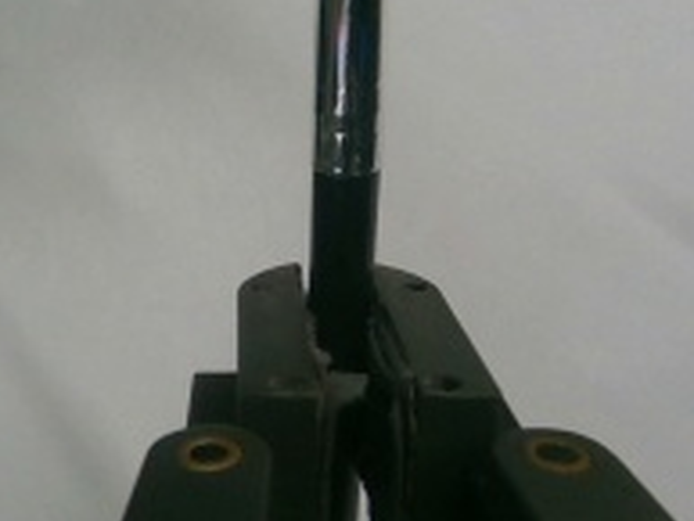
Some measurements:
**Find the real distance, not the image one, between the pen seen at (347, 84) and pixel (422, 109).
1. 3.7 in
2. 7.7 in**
2.

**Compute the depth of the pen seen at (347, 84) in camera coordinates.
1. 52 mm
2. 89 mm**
2.

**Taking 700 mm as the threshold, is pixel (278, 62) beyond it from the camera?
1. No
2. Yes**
1.

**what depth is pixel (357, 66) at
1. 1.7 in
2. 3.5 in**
2.

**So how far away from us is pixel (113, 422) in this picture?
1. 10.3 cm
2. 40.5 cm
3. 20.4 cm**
3.

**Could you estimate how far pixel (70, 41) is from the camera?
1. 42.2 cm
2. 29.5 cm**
2.

